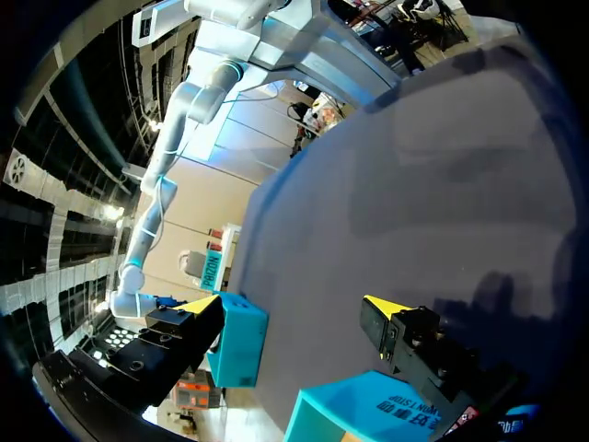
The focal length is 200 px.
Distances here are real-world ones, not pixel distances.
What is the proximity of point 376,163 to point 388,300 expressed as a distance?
0.924ft

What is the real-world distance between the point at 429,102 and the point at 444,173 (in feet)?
0.596

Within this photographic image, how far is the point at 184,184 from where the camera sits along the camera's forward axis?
209.1cm

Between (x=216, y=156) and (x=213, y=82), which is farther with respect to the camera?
(x=216, y=156)

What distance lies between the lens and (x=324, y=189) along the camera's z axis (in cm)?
53.8

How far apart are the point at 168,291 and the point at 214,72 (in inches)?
102.04

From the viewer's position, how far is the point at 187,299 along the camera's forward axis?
7.421 feet

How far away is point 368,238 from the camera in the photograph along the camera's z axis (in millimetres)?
351

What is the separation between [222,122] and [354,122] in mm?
1873

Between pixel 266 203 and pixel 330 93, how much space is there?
0.653 meters

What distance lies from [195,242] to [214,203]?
56.3 centimetres

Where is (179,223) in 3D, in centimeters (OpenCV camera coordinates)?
(-140.4, -2.8, 212.9)

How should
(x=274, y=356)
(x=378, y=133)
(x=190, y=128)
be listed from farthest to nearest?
(x=190, y=128)
(x=274, y=356)
(x=378, y=133)

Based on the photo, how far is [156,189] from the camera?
60.4cm

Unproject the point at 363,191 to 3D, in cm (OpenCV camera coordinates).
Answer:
(15.4, -7.5, 39.8)

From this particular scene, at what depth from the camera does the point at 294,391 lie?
356mm

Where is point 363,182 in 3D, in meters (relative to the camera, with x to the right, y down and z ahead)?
(0.156, -0.095, 0.407)

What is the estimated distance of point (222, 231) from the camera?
2.277 metres

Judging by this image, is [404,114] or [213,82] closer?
[404,114]

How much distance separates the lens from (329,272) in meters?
0.417

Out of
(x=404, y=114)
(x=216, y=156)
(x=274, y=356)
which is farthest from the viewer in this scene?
(x=216, y=156)

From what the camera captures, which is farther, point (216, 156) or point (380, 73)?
point (216, 156)

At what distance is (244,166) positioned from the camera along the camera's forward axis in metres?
2.398
